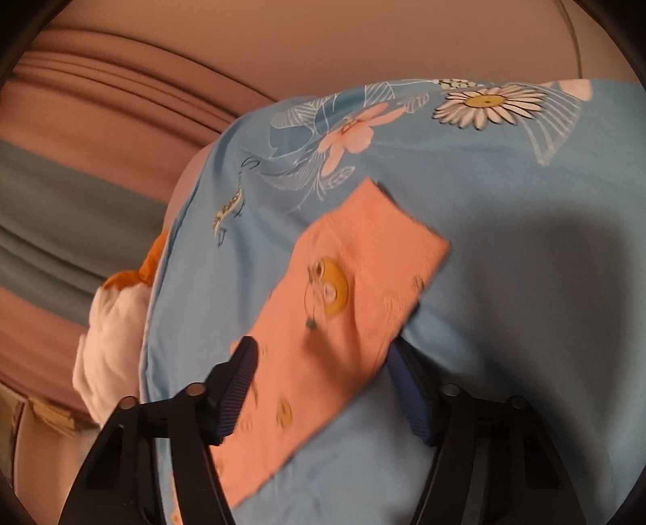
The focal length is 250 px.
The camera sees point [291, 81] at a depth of 852 mm.
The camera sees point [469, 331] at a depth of 89 mm.
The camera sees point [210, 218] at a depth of 315 mm.
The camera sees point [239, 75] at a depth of 845 mm.
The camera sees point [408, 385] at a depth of 82 mm.
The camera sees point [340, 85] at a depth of 799 mm.
